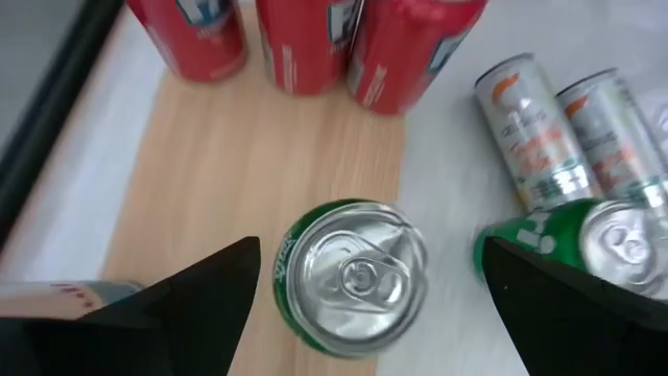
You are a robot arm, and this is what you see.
Input: How far in front of the end effector tip, along its axis, is the green Sprite can @ 351,259?
Output: 11mm
Input: In the end effector frame, what up/down move lines me up with the red soda can @ 411,32?
Output: 73mm up
Input: Along the direction of approach, how far does the wooden board @ 254,153 lie ahead of the tips?
Output: 151mm
